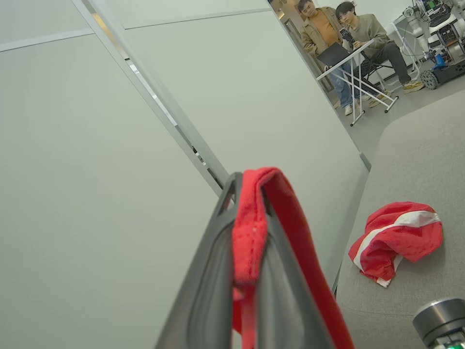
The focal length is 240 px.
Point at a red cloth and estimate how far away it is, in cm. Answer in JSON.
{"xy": [403, 234], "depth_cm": 44.3}
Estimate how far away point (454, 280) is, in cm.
39.8
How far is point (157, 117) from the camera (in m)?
0.70
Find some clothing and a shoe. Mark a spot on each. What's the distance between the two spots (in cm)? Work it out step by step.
Clothing: at (368, 30), depth ≈ 264.7 cm
Shoe: at (413, 85), depth ≈ 249.0 cm
Offset in the image plane ≈ 79.3 cm
Depth offset = 264.7 - 249.0 = 15.7 cm
Straight-line distance = √(offset in the image plane² + depth offset²) = √(79.3² + 15.7²) = 80.8 cm
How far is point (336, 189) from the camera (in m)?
1.15
